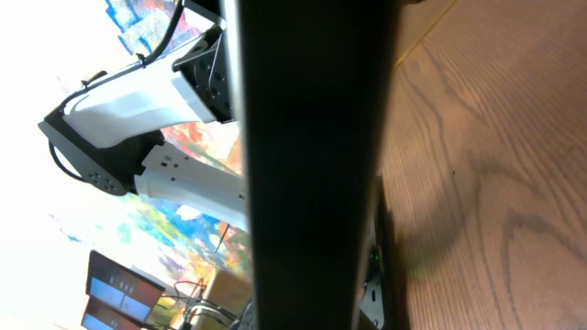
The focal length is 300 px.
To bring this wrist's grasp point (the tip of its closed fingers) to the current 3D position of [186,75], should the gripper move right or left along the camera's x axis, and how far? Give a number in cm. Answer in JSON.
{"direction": "left", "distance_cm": 7.7}

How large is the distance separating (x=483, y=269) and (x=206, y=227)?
1265 mm

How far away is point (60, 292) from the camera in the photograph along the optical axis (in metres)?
1.848

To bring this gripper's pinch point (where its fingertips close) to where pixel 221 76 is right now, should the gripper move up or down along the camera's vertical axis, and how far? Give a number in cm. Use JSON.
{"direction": "up", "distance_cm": 9.5}

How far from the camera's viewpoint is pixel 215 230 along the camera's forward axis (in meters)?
1.405

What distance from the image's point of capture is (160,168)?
357 millimetres

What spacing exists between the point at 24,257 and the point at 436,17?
2304mm

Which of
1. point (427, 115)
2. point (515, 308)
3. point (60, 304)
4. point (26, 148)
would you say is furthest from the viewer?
point (60, 304)

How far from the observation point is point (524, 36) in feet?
1.426

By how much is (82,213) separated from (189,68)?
5.080 ft

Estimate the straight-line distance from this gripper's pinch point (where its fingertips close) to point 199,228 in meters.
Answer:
1.414

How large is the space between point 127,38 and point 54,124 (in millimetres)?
717

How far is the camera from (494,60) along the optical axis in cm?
46.2

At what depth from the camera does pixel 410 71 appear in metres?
0.727

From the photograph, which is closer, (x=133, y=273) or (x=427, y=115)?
(x=427, y=115)

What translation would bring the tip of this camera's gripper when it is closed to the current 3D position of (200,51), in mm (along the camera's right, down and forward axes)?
(-64, -115, 117)

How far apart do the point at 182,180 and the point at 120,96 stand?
126mm

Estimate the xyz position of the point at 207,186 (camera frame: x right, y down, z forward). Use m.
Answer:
(-0.102, 0.028, 0.366)

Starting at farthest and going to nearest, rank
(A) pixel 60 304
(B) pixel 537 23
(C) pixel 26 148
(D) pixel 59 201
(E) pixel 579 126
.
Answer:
(A) pixel 60 304
(D) pixel 59 201
(C) pixel 26 148
(B) pixel 537 23
(E) pixel 579 126

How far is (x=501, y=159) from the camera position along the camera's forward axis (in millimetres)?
357

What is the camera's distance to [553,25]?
0.395 m

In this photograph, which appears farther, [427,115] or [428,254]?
[427,115]

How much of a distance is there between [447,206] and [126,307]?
155.8 centimetres

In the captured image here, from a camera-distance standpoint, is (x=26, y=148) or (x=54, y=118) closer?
(x=54, y=118)

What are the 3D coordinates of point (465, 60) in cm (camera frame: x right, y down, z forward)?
(32.0, -19.0, 53.9)

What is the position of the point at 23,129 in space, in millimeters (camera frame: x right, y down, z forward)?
(-1015, -129, 1119)

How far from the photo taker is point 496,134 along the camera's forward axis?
0.383 m
